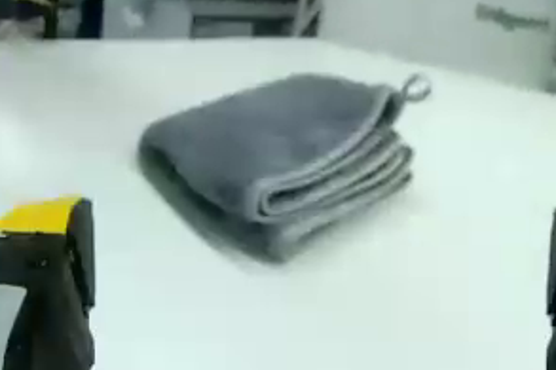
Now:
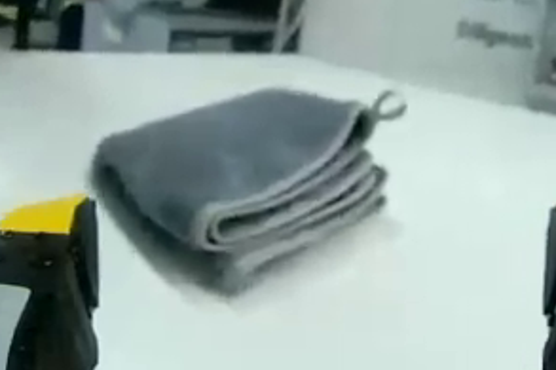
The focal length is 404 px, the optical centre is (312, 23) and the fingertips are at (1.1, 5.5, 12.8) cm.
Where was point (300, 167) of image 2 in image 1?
[336, 146]
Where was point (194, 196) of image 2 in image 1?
[243, 172]
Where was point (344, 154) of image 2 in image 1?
[375, 134]
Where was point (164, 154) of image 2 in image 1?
[210, 136]
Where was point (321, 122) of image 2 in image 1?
[353, 104]
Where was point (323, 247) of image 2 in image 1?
[358, 220]
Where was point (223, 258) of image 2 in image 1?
[271, 229]
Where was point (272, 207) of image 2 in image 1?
[312, 183]
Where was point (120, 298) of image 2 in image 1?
[166, 272]
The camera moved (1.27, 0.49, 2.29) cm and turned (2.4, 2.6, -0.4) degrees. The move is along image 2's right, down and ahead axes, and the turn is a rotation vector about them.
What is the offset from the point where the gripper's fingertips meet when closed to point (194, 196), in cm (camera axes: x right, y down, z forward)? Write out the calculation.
Same point in image 1: (243, 172)
Lens distortion: too large to triangulate
Depth: about 20.8 cm
Right of the camera: about -6.7 cm
Down from the camera: about 9.9 cm
From the fingertips = (right, down, depth) - fingertips = (-6.7, 9.9, 20.8) - (1.1, 5.5, 12.8) = (-7.8, 4.4, 8.0) cm
Between the fingers? no
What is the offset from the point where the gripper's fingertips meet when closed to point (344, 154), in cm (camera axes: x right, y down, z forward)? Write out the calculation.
Same point in image 1: (375, 134)
Lens distortion: too large to triangulate
Depth: about 28.8 cm
Right of the camera: about 2.4 cm
Down from the camera: about 9.8 cm
From the fingertips = (right, down, depth) - fingertips = (2.4, 9.8, 28.8) - (1.1, 5.5, 12.8) = (1.3, 4.3, 16.0) cm
Between the fingers? no
